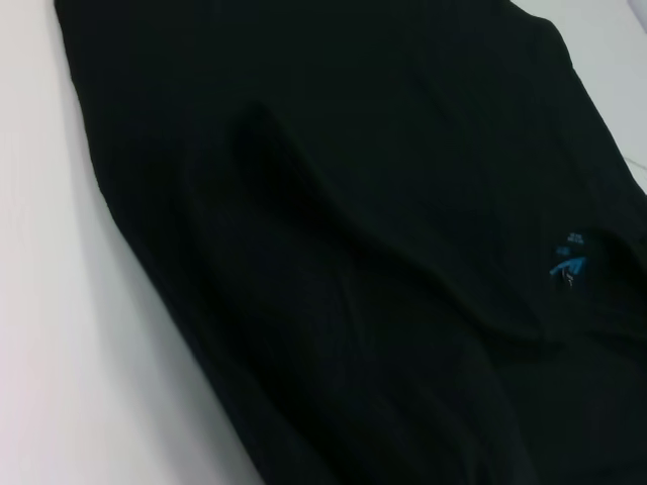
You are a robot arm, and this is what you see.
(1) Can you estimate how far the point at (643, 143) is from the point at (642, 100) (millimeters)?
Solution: Somewhere around 116 mm.
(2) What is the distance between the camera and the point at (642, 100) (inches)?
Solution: Maybe 28.8 in.
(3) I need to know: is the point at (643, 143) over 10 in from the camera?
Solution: yep
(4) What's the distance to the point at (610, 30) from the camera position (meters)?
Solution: The camera is 0.801 m from the point at (610, 30).
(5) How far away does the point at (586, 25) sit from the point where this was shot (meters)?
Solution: About 0.735 m from the camera.
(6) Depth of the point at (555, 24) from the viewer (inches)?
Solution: It's 25.6 in away.
